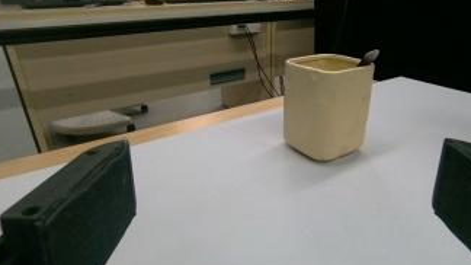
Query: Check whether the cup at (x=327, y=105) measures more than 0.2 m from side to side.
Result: Nope
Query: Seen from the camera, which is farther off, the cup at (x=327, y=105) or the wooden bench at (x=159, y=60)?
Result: The wooden bench
